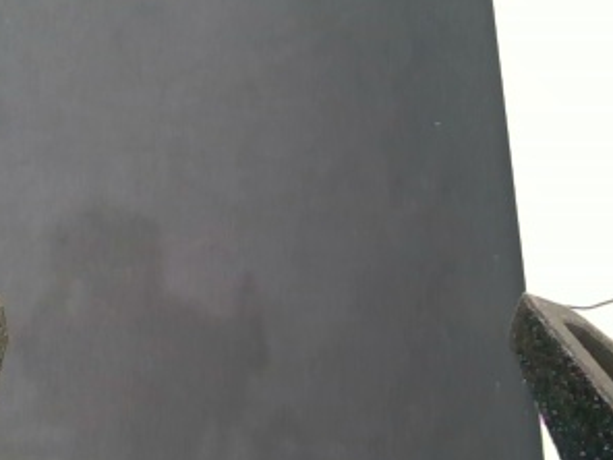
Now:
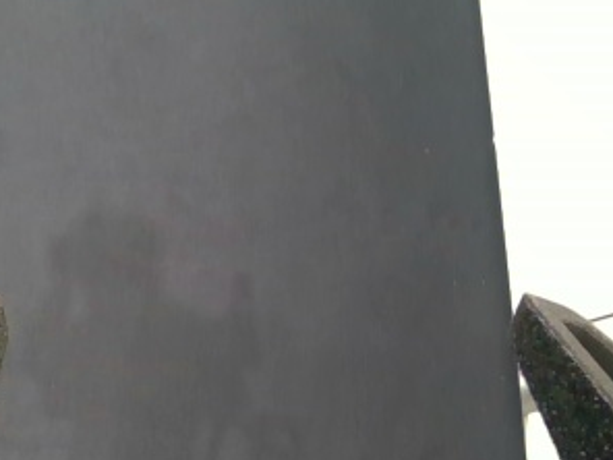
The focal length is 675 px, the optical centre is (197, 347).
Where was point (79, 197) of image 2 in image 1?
[80, 170]
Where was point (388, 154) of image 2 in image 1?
[397, 126]
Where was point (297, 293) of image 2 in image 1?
[305, 268]
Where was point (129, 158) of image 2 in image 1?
[131, 130]
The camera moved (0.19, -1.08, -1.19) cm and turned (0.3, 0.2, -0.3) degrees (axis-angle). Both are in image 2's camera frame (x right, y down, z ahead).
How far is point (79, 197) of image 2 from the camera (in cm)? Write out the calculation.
In image 1: (80, 170)
Lens distortion: small
With the camera's turn undone = (80, 170) rotated by (-0.3, -0.2, 0.3) degrees = (79, 173)
Parallax in y = 173 - 197 = -24 px
Pixels from centre = 173 - 347 = -174 px
Depth = (focal length * move down - pixels from centre * move ahead) / parallax = (675 * (-1.08) - (-174) * (-1.19)) / (-24) = (-729 - 207.06) / (-24) = -936.06 / (-24) = 39.0 cm
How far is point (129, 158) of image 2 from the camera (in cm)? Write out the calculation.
In image 1: (131, 130)
Lens distortion: small
With the camera's turn undone = (131, 130) rotated by (-0.3, -0.2, 0.3) degrees = (130, 133)
Parallax in y = 133 - 158 = -25 px
Pixels from centre = 133 - 347 = -214 px
Depth = (focal length * move down - pixels from centre * move ahead) / parallax = (675 * (-1.08) - (-214) * (-1.19)) / (-25) = (-729 - 254.66) / (-25) = -983.66 / (-25) = 39.3 cm
